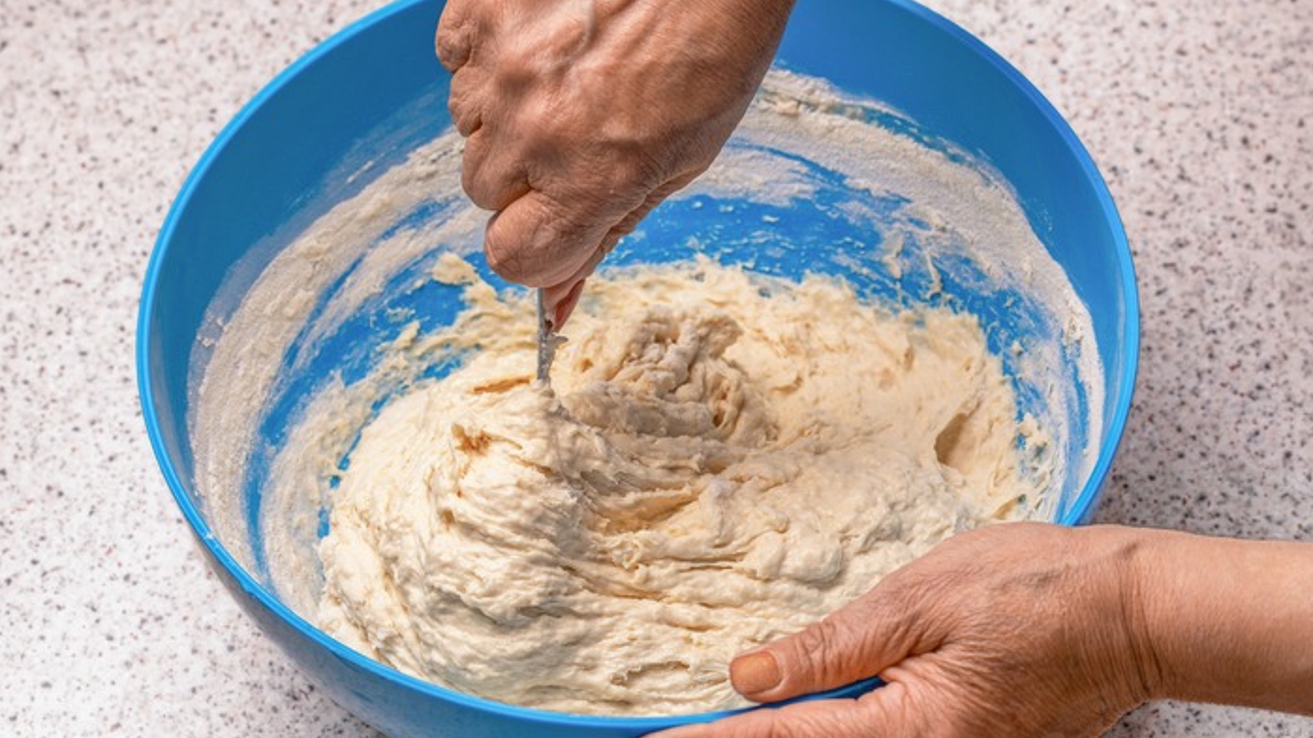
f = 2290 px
| measured depth of the sticky dough near x=664, y=483 | 0.760 m |
| the sticky dough near x=664, y=483 span | 0.234 m |
| depth at the bowl rim near x=534, y=712 | 0.635 m |
